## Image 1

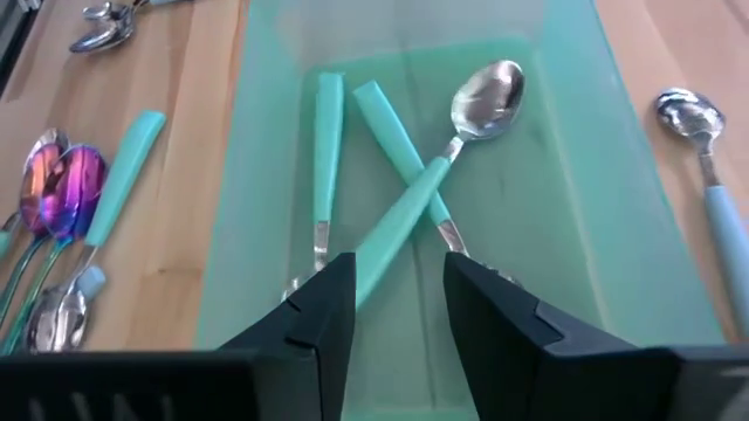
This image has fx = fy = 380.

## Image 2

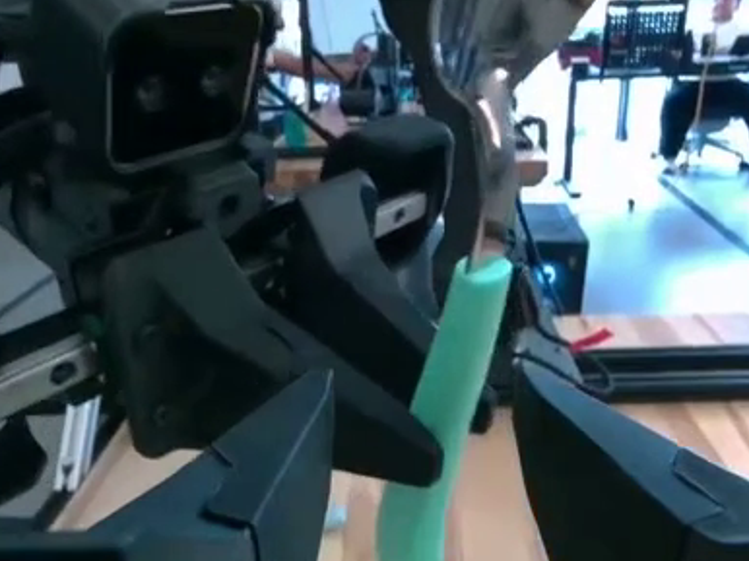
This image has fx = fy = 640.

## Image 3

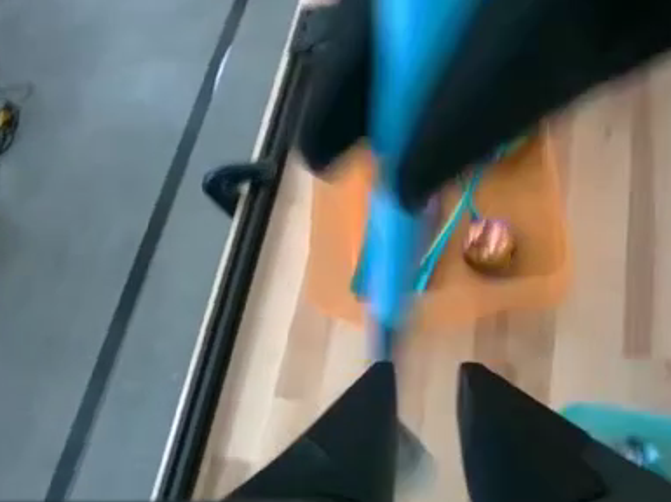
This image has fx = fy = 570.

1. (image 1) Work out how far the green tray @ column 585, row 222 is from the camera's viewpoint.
8.1 inches
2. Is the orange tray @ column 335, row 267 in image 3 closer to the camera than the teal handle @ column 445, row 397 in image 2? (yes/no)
no
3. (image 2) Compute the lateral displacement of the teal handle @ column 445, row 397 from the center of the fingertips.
right 0.1 inches
